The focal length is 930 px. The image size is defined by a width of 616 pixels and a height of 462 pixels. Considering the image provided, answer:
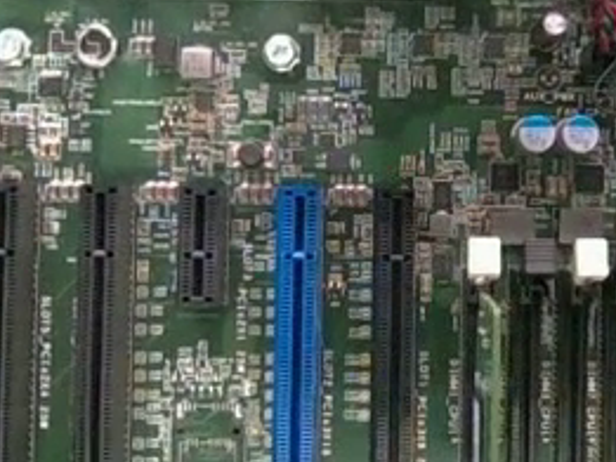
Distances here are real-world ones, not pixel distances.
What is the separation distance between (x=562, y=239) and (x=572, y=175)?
0.050 ft

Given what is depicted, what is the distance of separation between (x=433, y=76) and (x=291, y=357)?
0.069 m

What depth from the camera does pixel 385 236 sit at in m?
0.197

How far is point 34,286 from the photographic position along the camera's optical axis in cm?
21.4

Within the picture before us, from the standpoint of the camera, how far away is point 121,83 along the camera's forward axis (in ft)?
0.697

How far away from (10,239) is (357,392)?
80mm

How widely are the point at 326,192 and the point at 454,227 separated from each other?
29 mm

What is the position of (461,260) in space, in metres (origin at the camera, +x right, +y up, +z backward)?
(0.034, -0.007, -0.205)

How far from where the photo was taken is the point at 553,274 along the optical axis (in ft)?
0.610

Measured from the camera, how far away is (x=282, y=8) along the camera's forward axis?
20.9cm

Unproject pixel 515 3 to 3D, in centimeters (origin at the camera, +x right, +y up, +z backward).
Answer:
(4.7, 5.1, -20.3)

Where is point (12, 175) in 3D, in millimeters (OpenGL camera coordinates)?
(-63, 12, -213)

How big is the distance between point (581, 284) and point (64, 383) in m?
0.114

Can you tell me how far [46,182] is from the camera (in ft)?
0.703

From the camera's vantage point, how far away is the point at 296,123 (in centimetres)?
20.9

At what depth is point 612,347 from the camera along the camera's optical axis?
0.199 metres

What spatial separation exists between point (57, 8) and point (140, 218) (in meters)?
0.050

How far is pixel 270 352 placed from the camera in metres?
0.210

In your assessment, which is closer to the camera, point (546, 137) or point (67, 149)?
point (546, 137)
